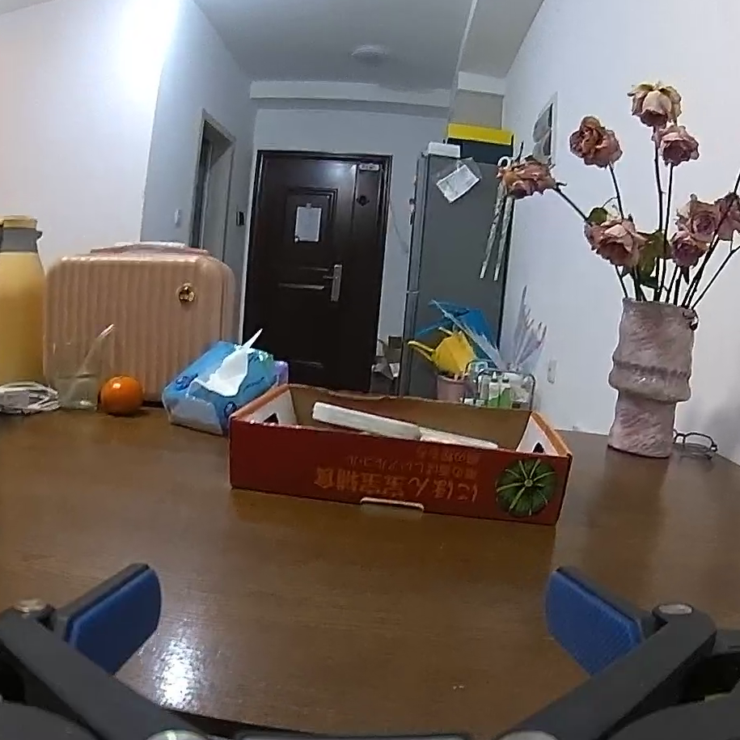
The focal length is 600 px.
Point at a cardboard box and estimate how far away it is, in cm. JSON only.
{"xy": [517, 479], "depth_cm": 54.5}
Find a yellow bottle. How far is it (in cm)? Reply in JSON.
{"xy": [14, 263], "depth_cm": 89.8}
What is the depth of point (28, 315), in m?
0.914
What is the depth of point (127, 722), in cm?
5.9
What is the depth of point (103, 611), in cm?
10.2
